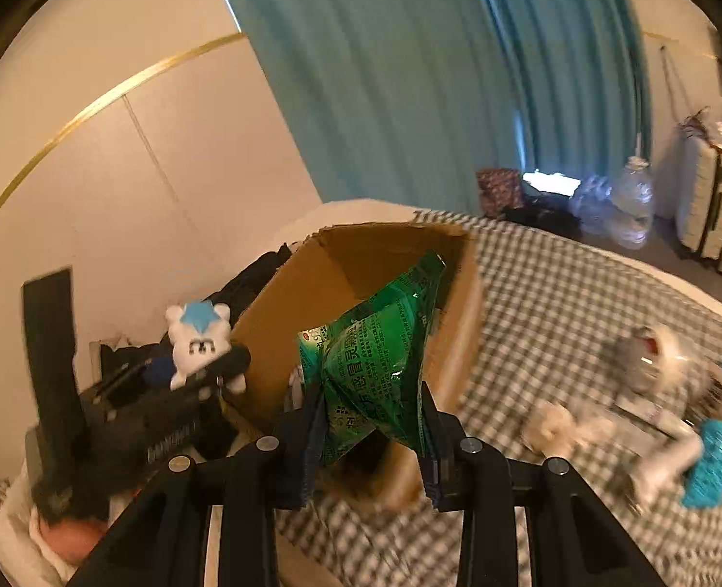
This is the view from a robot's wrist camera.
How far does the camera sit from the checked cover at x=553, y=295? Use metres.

I'd say 0.350 m.

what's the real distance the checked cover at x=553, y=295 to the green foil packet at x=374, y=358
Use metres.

Around 0.364 m, point to point.

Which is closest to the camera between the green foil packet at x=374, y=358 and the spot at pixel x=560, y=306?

The green foil packet at x=374, y=358, I think.

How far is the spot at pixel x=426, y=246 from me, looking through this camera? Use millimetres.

Roughly 333 mm from the viewpoint.

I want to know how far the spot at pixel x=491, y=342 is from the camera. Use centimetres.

Approximately 35.0 cm.

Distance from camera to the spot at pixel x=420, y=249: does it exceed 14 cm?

yep

